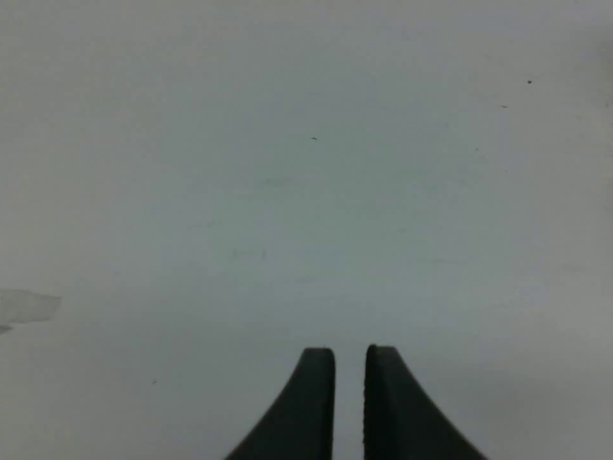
Check whether the distance from the camera to the point at x=527, y=342 is below 20 in.
yes
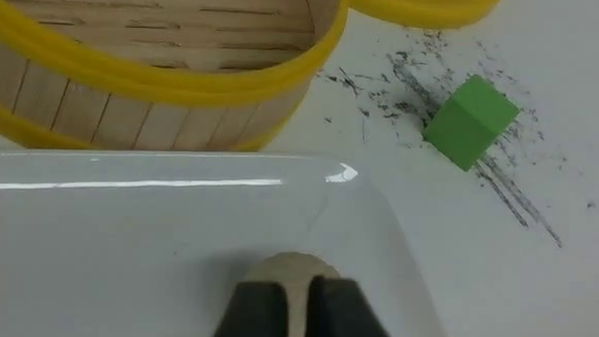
Check whether the distance from the camera to the point at x=481, y=138 is below 40 in.
yes
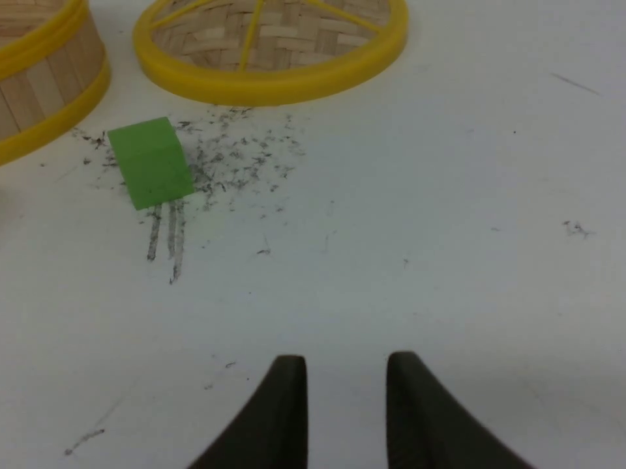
Check whether the distance from the camera to the point at x=109, y=69 is below 40 in.
yes
